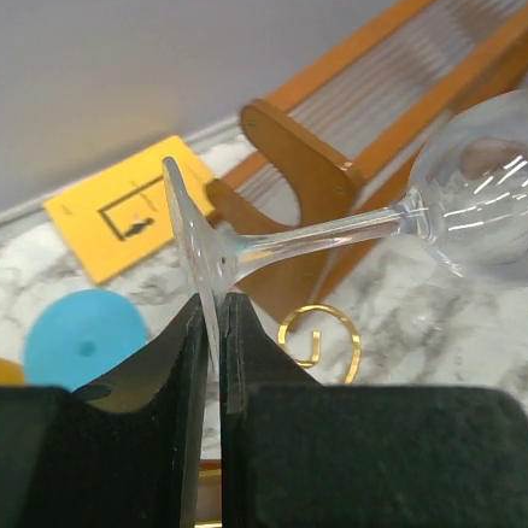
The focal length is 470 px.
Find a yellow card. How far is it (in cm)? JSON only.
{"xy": [111, 217], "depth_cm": 62.8}
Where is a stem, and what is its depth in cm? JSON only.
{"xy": [258, 250], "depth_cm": 15.1}
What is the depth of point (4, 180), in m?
0.605
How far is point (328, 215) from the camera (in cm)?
35.5
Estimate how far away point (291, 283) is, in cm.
48.2
